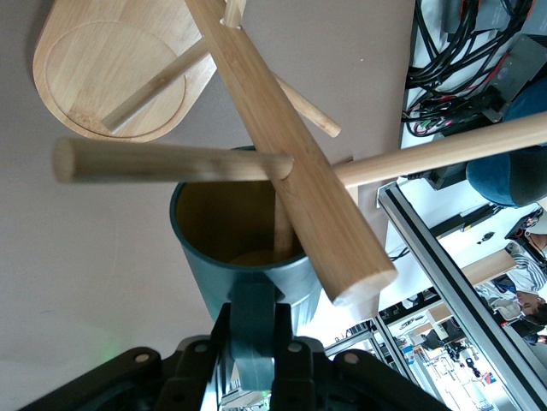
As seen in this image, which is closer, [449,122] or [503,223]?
[449,122]

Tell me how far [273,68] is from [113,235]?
0.329 meters

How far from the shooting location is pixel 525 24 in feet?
1.429

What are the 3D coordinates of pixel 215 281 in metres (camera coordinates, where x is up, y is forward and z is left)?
(-0.031, 0.142, 0.026)

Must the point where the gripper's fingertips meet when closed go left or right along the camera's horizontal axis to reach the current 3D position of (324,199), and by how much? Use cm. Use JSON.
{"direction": "right", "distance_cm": 2.7}

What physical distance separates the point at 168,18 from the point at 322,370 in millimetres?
294

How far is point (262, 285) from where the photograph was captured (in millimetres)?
137

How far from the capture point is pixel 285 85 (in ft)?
0.688

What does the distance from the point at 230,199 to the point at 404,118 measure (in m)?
0.436

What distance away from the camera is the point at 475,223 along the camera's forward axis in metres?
1.036

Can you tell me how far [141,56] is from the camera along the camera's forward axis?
296 mm

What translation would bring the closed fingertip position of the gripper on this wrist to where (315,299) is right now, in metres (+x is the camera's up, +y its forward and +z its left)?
(0.016, 0.006, -0.031)

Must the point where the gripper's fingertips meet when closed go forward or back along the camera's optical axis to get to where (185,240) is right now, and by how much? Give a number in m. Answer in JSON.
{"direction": "back", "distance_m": 0.022}

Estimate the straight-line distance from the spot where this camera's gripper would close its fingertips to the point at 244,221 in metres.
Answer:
0.064

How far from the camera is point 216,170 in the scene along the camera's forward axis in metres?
0.098

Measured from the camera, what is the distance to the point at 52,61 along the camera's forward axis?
27.4 centimetres

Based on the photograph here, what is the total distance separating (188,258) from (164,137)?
27.5 centimetres

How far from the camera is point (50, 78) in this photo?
28.4cm

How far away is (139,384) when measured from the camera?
0.104 meters

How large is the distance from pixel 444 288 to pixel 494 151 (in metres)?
0.510

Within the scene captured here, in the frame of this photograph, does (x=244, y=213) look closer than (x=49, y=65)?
Yes

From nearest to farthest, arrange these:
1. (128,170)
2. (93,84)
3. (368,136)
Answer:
1. (128,170)
2. (93,84)
3. (368,136)

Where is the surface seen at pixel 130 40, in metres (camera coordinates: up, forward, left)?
(0.145, 0.283, 0.126)

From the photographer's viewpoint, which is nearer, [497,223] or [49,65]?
[49,65]

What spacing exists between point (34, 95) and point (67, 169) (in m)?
0.307

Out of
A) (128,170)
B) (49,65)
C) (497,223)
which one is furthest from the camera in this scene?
(497,223)

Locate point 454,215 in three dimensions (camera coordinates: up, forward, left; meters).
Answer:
(-0.018, 0.986, -0.533)
